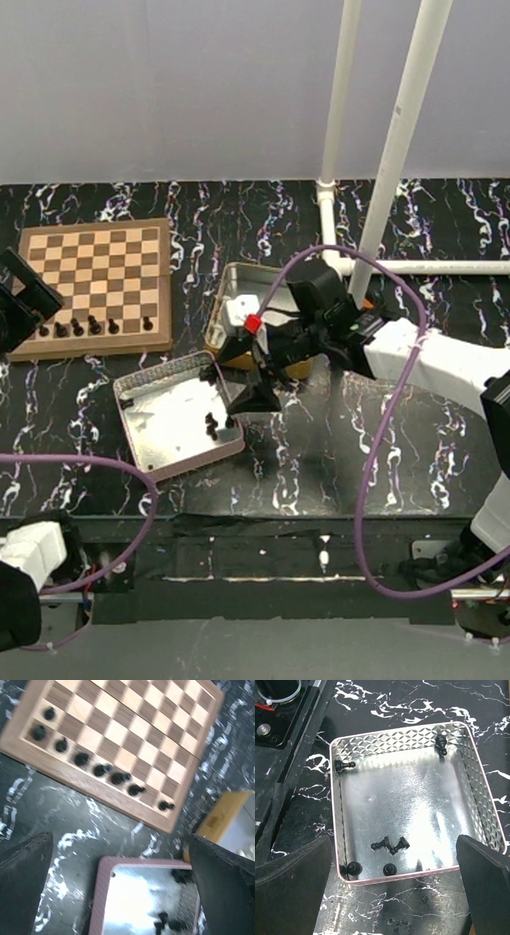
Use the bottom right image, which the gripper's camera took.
from the fingertips, is the pink-rimmed metal tin @ 411,797 under 7.7 cm away
Yes or no?
No

